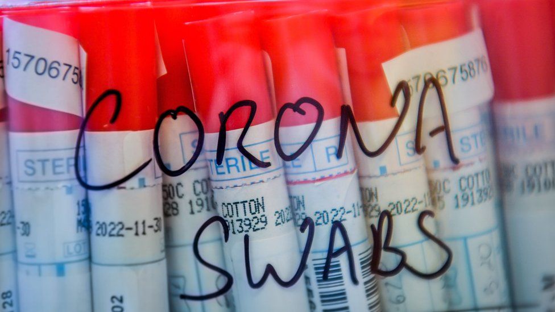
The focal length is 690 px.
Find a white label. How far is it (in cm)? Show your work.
Pixel: (448, 71)
Edge pixels: (385, 76), (490, 70)
Size in the image = √((490 − 385)² + (76 − 70)²) = 105 px
Real size ≈ 1.9 cm
Distance from the camera = focal length × real size / size in the image = 690 × 1.9 / 105 = 12.5 cm
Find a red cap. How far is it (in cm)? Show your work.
Pixel: (120, 65)
Edge pixels: (114, 7), (126, 129)
Size in the image = √((126 − 114)² + (129 − 7)²) = 123 px
Real size ≈ 2.1 cm
Distance from the camera = focal length × real size / size in the image = 690 × 2.1 / 123 = 11.8 cm
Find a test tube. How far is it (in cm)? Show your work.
Pixel: (321, 162)
Edge pixels: (293, 16), (348, 310)
Size in the image = √((348 − 293)² + (310 − 16)²) = 299 px
Real size ≈ 5.2 cm
Distance from the camera = focal length × real size / size in the image = 690 × 5.2 / 299 = 12.0 cm
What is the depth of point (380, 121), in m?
0.12
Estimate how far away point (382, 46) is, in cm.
12.2
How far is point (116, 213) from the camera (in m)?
0.12
